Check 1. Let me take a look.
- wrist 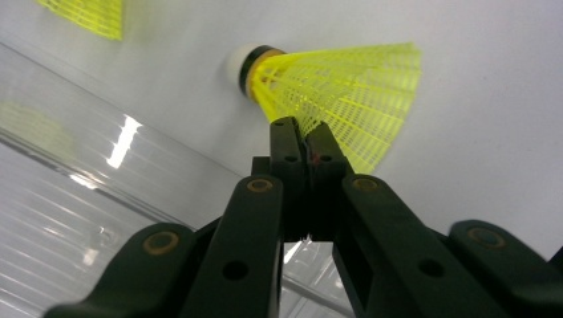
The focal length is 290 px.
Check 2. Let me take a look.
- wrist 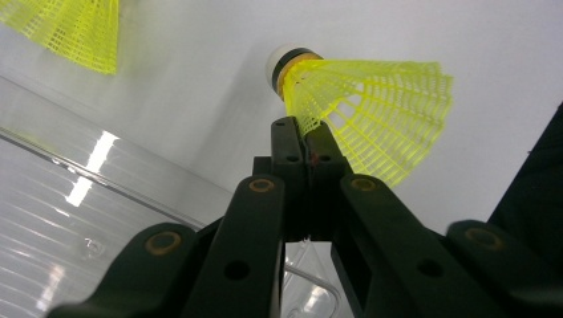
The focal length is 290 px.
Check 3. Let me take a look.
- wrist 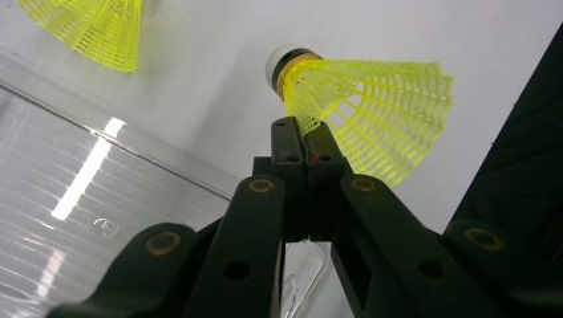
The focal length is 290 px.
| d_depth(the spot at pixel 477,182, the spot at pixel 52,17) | 118 mm. |
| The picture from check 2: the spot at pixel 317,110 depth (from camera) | 114 mm. |
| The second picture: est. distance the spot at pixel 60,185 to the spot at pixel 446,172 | 257 mm. |
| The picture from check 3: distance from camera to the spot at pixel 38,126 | 197 mm. |
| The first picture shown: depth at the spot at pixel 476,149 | 155 mm. |
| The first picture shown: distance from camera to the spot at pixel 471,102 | 150 mm. |
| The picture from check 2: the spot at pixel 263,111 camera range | 185 mm. |
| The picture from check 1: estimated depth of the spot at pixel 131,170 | 162 mm. |
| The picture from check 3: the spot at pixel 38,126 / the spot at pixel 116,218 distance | 83 mm. |
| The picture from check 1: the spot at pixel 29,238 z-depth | 173 mm. |
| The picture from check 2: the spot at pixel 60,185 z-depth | 180 mm. |
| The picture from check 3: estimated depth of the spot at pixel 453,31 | 223 mm. |
